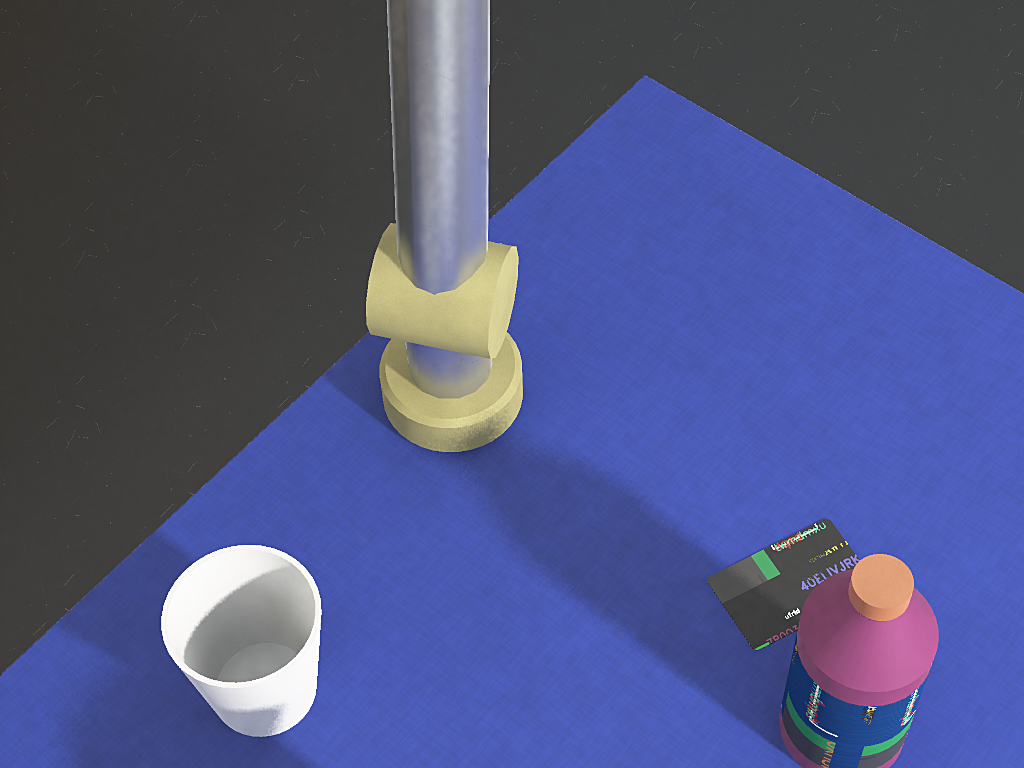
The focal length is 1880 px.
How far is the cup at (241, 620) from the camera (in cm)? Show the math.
True span ≈ 10.7 cm
Endpoints: (241, 545), (241, 732)
Span in pixels = 732 - 545 = 187 px
Depth = focal length · true span / span in pixels = 1880 · 10.7 / 187 = 107.6 cm
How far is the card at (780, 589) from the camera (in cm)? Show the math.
True span ≈ 8.5 cm
Endpoints: (730, 615), (853, 553)
Span in pixels = √((853 - 730)² + (615 - 553)²) = 138 px
Depth = focal length · true span / span in pixels = 1880 · 8.5 / 138 = 115.8 cm
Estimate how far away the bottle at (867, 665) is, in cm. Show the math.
True span ≈ 6.8 cm
Endpoints: (793, 649), (926, 678)
Span in pixels = √((926 - 793)² + (678 - 649)²) = 136 px
Depth = focal length · true span / span in pixels = 1880 · 6.8 / 136 = 94.0 cm
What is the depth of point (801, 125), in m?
2.41
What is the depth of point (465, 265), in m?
1.05
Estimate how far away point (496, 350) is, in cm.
109.5
